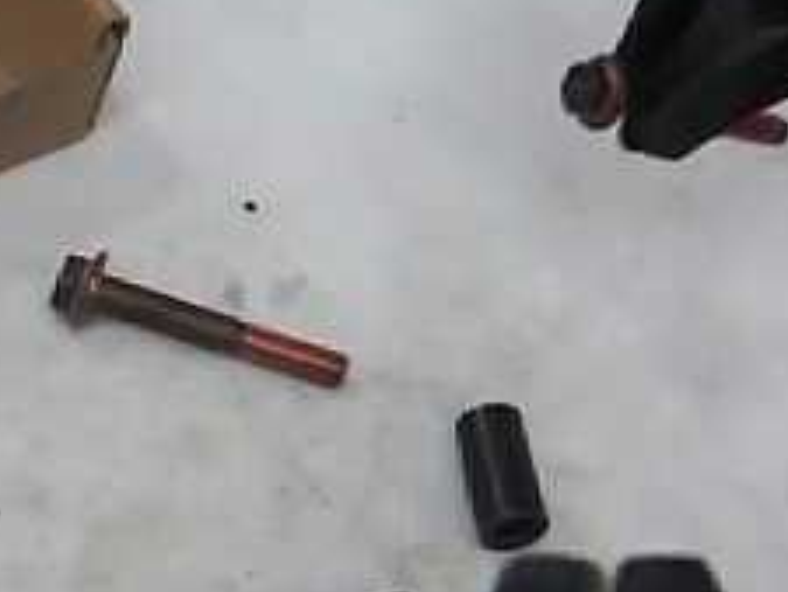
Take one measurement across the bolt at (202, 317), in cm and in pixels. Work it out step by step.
Real span ≈ 7.3 cm
Endpoints: (56, 280), (344, 354)
Span in pixels = √((344 − 56)² + (354 − 280)²) = 297 px
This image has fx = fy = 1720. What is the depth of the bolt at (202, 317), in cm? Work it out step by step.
Depth = focal length × real span / span in pixels = 1720 × 7.3 / 297 = 42.3 cm
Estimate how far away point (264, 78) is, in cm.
51.2
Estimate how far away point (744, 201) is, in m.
0.557
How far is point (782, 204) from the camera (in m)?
0.563
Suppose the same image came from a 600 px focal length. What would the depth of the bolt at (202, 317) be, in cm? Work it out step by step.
Depth = focal length × real span / span in pixels = 600 × 7.3 / 297 = 14.7 cm
